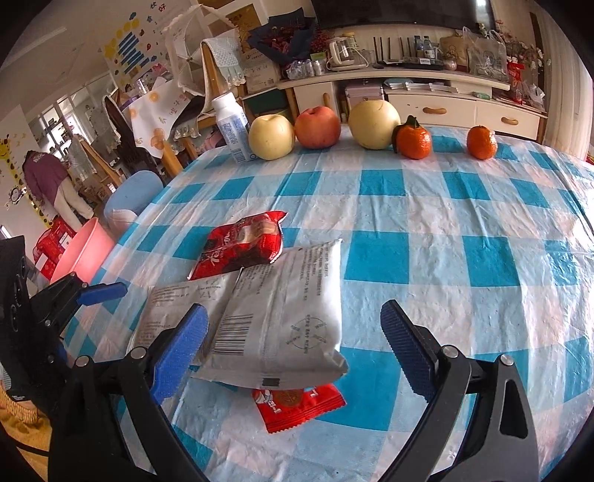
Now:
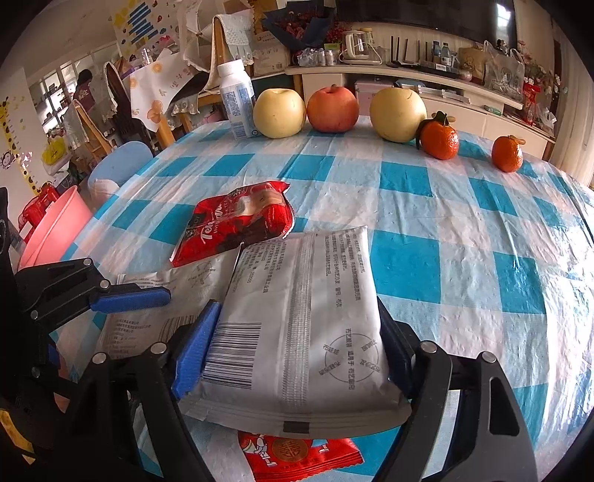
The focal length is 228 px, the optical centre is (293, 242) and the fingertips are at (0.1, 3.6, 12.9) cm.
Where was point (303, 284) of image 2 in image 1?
[282, 286]
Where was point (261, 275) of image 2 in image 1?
[256, 282]
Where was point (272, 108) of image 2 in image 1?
[264, 134]
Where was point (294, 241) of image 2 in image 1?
[283, 256]
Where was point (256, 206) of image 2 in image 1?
[253, 235]
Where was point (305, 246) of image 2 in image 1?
[288, 259]
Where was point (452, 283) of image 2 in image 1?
[420, 266]
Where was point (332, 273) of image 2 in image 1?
[304, 278]
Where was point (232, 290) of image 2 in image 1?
[235, 295]
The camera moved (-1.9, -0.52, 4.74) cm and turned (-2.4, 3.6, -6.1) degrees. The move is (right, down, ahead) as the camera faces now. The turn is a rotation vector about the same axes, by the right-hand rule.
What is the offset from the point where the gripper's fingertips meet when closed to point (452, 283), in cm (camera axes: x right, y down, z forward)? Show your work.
Same point in image 1: (420, 266)
Lens distortion: too large to triangulate
Depth ≈ 13.1 cm
Right of the camera ≈ 11.3 cm
Down from the camera ≈ 2.9 cm
Offset = (right, down, depth) - fingertips = (11.3, 2.9, 13.1) - (0.1, 3.6, 12.9) = (11.2, -0.7, 0.2) cm
Is that point where the fingertips would close? no
